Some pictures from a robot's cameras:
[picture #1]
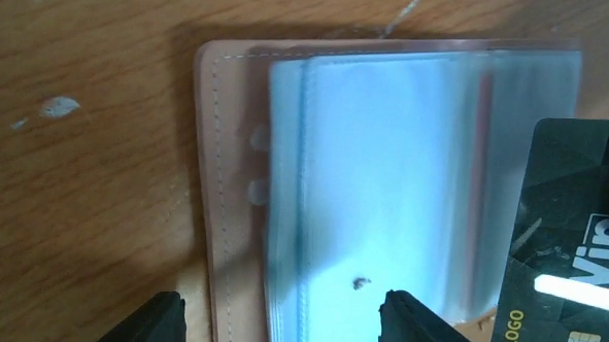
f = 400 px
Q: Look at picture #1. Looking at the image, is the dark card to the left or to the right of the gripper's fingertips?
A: right
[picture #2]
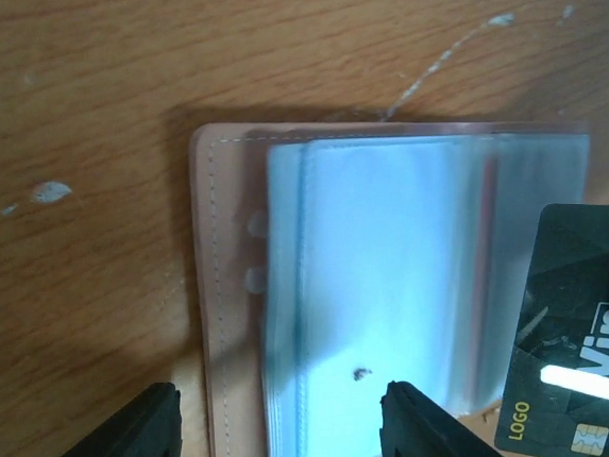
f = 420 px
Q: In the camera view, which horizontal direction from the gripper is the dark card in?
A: right
